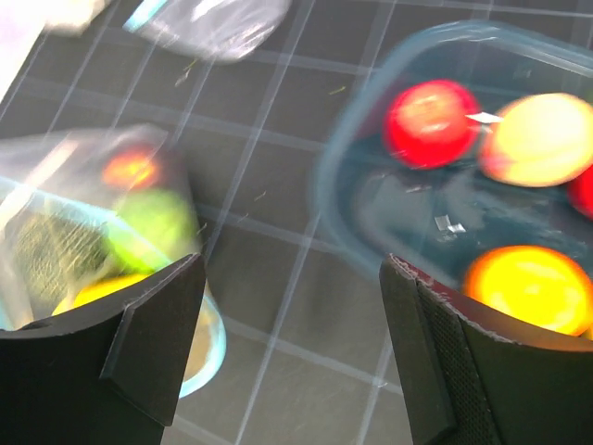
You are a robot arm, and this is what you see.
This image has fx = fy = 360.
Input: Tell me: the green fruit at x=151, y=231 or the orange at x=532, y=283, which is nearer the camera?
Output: The orange, I think.
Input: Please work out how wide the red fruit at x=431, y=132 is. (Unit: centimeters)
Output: It measures about 8.0 cm.
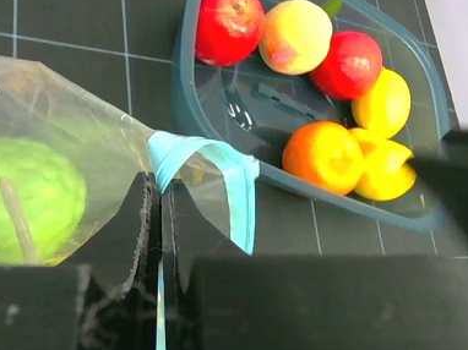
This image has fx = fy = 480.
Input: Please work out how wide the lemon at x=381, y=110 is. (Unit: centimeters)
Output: It measures about 7.1 cm.
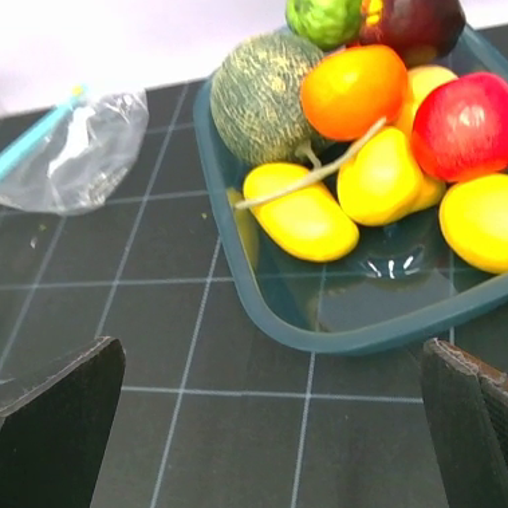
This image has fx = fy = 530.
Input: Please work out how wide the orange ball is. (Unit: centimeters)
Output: It measures about 5.8 cm.
